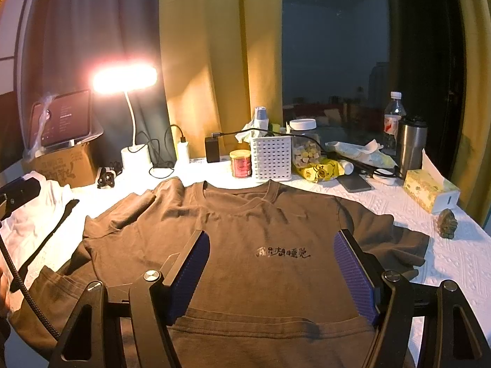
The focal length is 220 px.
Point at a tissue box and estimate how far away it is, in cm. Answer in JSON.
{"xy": [432, 196], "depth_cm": 35.4}
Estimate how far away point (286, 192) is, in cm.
46.7
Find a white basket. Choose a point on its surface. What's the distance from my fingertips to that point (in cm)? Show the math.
Where the fingertips would meet: pixel (274, 232), depth ≈ 12.9 cm
White basket: pixel (271, 153), depth ≈ 50.7 cm
Ahead = object depth - fingertip depth = 50.7 - 12.9 = 37.8 cm
Right of the fingertips ≈ -0.4 cm
Down from the fingertips ≈ -8.2 cm
Total distance = √(ahead² + right² + down²) = √(37.8² + (-0.4)² + (-8.2)²) = 38.7 cm
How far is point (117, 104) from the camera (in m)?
0.495
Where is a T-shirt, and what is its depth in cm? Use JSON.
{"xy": [271, 325], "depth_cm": 19.7}
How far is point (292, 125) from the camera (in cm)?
50.7
